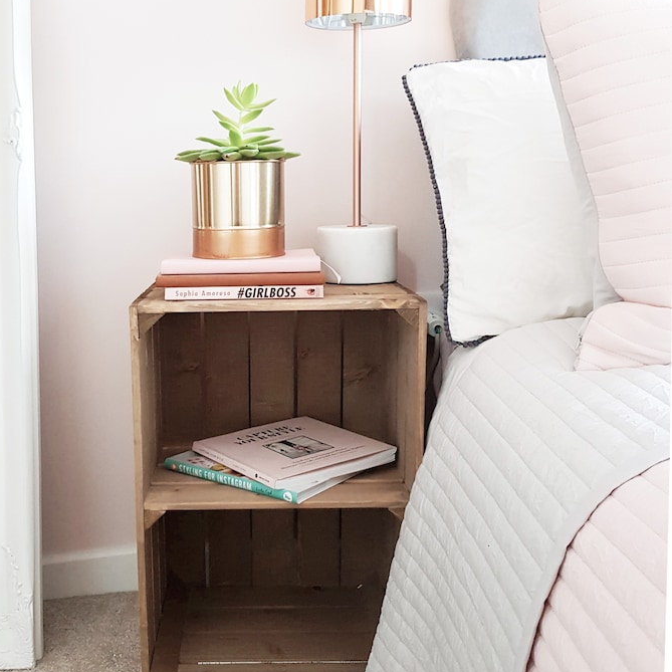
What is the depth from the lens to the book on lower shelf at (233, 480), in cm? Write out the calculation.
Edges: (163, 462), (332, 487)
Actual span across the view ~ 26.6 cm
Span in the image = sqrt((332 - 163)**2 + (487 - 462)**2) = 171 px
Focal length ~ 850 px
Depth = focal length * actual span / span in the image = 850 * 26.6 / 171 = 132.2 cm
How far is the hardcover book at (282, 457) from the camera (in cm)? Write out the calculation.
Edges: (193, 444), (395, 449)
Actual span across the view ~ 33.0 cm
Span in the image = sqrt((395 - 193)**2 + (449 - 444)**2) = 202 px
Depth = focal length * actual span / span in the image = 850 * 33.0 / 202 = 138.9 cm
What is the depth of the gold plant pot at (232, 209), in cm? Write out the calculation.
Edges: (238, 160), (238, 259)
Actual span across the view ~ 14.8 cm
Span in the image = 259 - 160 = 99 px
Depth = focal length * actual span / span in the image = 850 * 14.8 / 99 = 127.1 cm
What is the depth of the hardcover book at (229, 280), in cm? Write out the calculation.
Edges: (155, 281), (325, 278)
Actual span across the view ~ 24.3 cm
Span in the image = sqrt((325 - 155)**2 + (281 - 278)**2) = 170 px
Depth = focal length * actual span / span in the image = 850 * 24.3 / 170 = 121.5 cm
